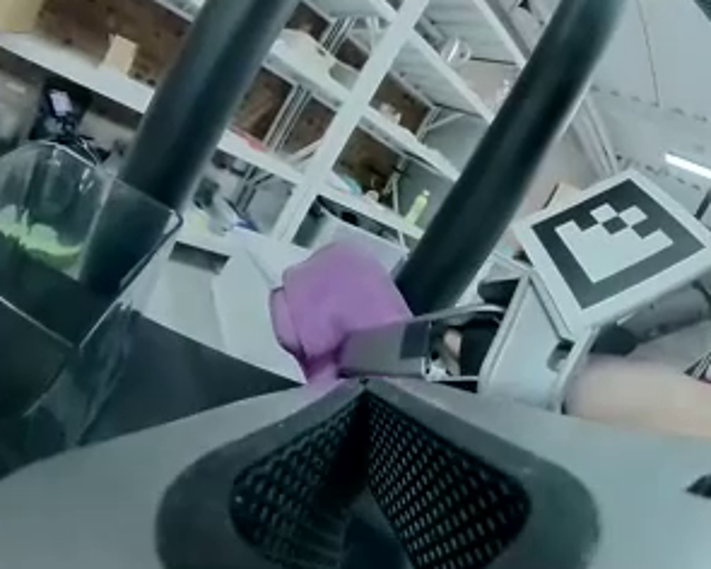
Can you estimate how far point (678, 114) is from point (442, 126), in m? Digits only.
2.80

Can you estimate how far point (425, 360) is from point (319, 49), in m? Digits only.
1.76

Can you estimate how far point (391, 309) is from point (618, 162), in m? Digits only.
5.76

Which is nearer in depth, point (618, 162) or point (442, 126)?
point (442, 126)

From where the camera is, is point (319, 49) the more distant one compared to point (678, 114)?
No

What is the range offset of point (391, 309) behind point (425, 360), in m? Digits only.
0.06

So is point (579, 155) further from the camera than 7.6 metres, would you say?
No

